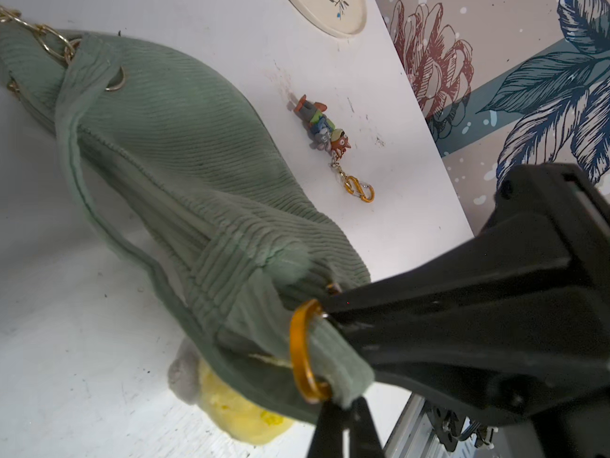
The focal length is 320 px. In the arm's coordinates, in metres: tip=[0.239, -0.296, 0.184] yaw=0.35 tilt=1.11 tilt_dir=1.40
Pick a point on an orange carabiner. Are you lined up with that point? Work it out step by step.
Orange carabiner: pixel (303, 351)
Spot straight below the gripper: (161, 393)
Error right in the image ≈ -0.022 m (measured in the arm's xy plane; from this camera angle, the point appears right of the landing spot)
Error up in the image ≈ 0.013 m
Image right, in the arm's axes = (cos(yaw), sin(yaw)) = (cos(0.35), sin(0.35)) = (0.939, 0.343)
Image up, in the arm's axes = (-sin(yaw), cos(yaw)) = (-0.343, 0.939)
Move = error right × image right + error up × image up = -0.022 × (0.939, 0.343) + 0.013 × (-0.343, 0.939) = (-0.025, 0.005) m
Goal = tip + move = (0.239, -0.296) + (-0.025, 0.005) = (0.214, -0.291) m
Length of the move = √((-0.025)² + 0.005²) = 0.025 m
Lined up (within 0.02 m)? 0.025 ≥ 0.02, so no
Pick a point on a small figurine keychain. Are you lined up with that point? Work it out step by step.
Small figurine keychain: pixel (324, 129)
Spot straight below the gripper: (161, 393)
Error right in the image ≈ 0.111 m
Error up in the image ≈ 0.257 m
Image right, in the arm's axes = (cos(yaw), sin(yaw)) = (cos(0.35), sin(0.35)) = (0.939, 0.343)
Image up, in the arm's axes = (-sin(yaw), cos(yaw)) = (-0.343, 0.939)
Move = error right × image right + error up × image up = 0.111 × (0.939, 0.343) + 0.257 × (-0.343, 0.939) = (0.016, 0.279) m
Goal = tip + move = (0.239, -0.296) + (0.016, 0.279) = (0.255, -0.017) m
Length of the move = √(0.016² + 0.279²) = 0.279 m
Lined up (within 0.02 m)? 0.279 ≥ 0.02, so no
